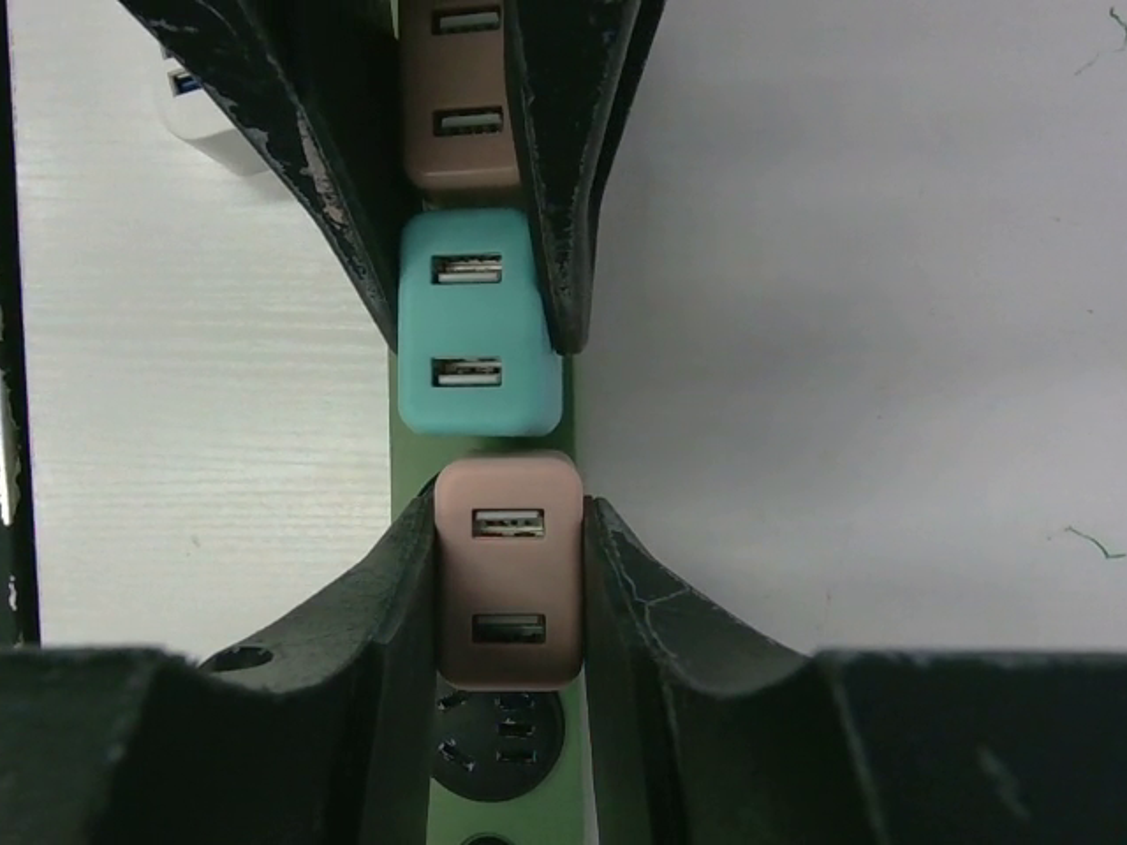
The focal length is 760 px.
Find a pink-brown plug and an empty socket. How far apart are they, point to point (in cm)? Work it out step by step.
Pink-brown plug: pixel (508, 571), depth ≈ 12.8 cm
Empty socket: pixel (500, 740), depth ≈ 18.1 cm
Gap across the image ≈ 5.0 cm
Depth gap = 18.1 - 12.8 = 5.3 cm
Total distance = sqrt(gap across the image^2 + depth gap^2) = sqrt(5.0^2 + 5.3^2) = 7.3 cm
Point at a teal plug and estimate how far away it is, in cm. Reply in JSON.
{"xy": [476, 328], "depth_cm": 13.3}
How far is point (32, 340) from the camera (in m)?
0.23
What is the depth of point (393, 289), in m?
0.14
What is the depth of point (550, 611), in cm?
12.8
